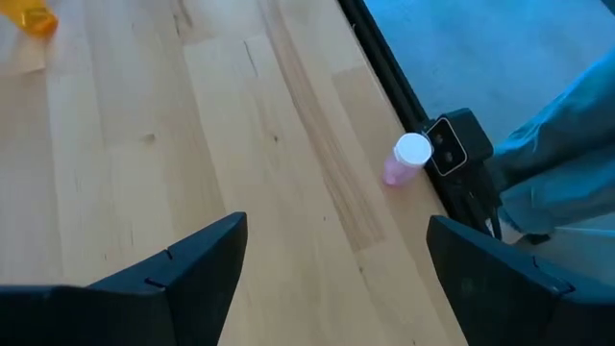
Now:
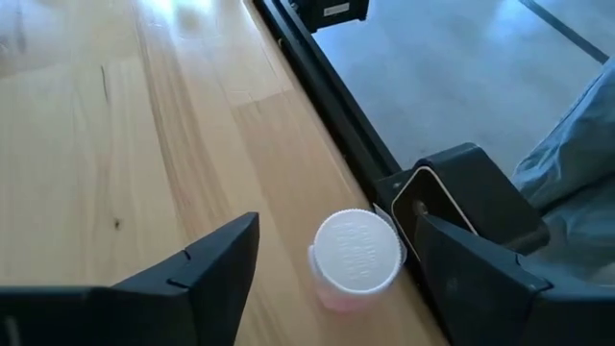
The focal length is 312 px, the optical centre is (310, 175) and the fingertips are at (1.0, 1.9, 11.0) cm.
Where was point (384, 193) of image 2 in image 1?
[418, 130]
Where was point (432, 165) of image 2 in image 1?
[448, 118]
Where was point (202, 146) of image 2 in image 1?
[315, 98]
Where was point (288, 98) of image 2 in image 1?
[362, 70]
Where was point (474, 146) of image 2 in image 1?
[468, 110]
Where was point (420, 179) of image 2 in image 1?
[441, 124]
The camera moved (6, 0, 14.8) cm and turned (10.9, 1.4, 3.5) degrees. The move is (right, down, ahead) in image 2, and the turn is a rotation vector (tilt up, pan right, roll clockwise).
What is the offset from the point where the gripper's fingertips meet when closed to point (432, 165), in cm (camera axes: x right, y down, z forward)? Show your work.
In image 1: (448, 118)
Lens distortion: small
With the camera's turn undone = (448, 118) rotated by (-10.9, -1.4, -3.5) degrees = (435, 170)
Shift in y = 170 - 165 = 5 px, too small to triangulate
Depth ≈ 11.9 cm
Right of the camera = (x - centre x) × depth / focal length = (432 - 310) × 11.9 / 312 = 4.7 cm
Down from the camera = (y - centre y) × depth / focal length = (165 - 175) × 11.9 / 312 = -0.4 cm
Offset = (right, down, depth) - fingertips = (4.7, -0.4, 11.9) - (1.0, 1.9, 11.0) = (3.7, -2.3, 0.9) cm
Would closing now pinch that exact spot? no
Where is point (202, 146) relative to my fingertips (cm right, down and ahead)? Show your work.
In image 1: (315, 98)
Lens distortion: small
With the camera's turn undone = (315, 98) rotated by (-10.9, -1.4, -3.5) degrees = (305, 159)
Shift in x = 305 - 202 = 103 px
Pixels from centre = 305 - 310 = -5 px
Depth = (focal length × move right - pixels from centre × move ahead) / shift = (312 × 6 - (-5) × 14.8) / 103 = (1872 - (-74)) / 103 = 1946 / 103 = 18.9 cm
Right of the camera = (x - centre x) × depth / focal length = (202 - 310) × 18.9 / 312 = -6.5 cm
Down from the camera = (y - centre y) × depth / focal length = (146 - 175) × 18.9 / 312 = -1.8 cm
Offset = (right, down, depth) - fingertips = (-6.5, -1.8, 18.9) - (1.0, 1.9, 11.0) = (-7.5, -3.7, 7.9) cm
Would closing now pinch that exact spot? no
